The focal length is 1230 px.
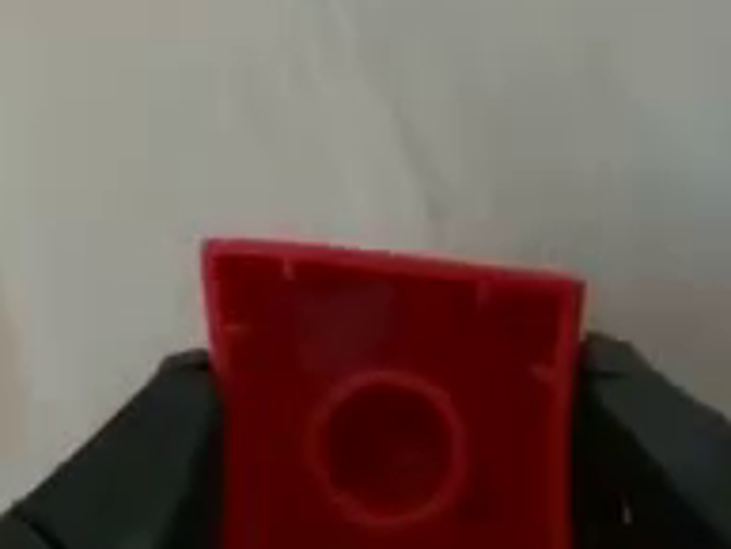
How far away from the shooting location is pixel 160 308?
144mm

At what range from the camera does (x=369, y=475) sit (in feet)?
0.32

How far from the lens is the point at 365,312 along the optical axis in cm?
9.7

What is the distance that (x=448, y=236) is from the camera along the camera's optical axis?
5.42 inches

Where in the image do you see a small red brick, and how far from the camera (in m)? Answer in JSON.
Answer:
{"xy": [392, 456], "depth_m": 0.097}

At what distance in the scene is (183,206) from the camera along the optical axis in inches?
5.70

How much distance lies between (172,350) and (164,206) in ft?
0.06

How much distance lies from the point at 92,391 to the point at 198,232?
0.02 metres

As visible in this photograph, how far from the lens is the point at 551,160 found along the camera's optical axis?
0.14 m

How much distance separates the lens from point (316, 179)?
14.1 cm

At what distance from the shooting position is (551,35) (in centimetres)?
13.7

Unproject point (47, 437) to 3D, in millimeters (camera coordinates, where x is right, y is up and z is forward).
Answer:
(-38, -19, 147)

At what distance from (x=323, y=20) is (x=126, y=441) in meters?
0.07

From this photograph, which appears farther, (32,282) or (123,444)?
(32,282)

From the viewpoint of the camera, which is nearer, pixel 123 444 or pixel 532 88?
pixel 123 444

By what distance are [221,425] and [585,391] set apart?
0.03 meters

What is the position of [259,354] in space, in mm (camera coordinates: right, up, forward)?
(-9, -6, 98)
